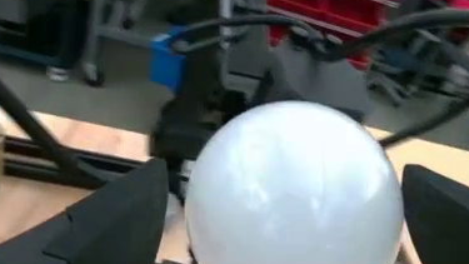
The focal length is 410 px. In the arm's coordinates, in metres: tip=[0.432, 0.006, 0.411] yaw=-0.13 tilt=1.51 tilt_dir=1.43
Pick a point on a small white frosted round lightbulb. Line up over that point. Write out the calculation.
Small white frosted round lightbulb: at (295, 209)
Spot straight below the gripper: (287, 176)
Gap right in the image: about 0.000 m
Gap up in the image: about -0.015 m
Image right, in the arm's axes = (cos(yaw), sin(yaw)) = (cos(-0.13), sin(-0.13)) = (0.992, -0.130)
Image up, in the arm's axes = (-sin(yaw), cos(yaw)) = (0.130, 0.992)
Move = gap right * image right + gap up * image up = 0.000 * (0.992, -0.130) + (-0.015) * (0.130, 0.992) = (-0.002, -0.015) m
Target = tip + move = (0.432, 0.006) + (-0.002, -0.015) = (0.430, -0.009) m
Distance to move = sqrt((-0.002)^2 + (-0.015)^2) = 0.015 m
Lined up before moving (within 0.02 m)? 0.015 < 0.02, so yes
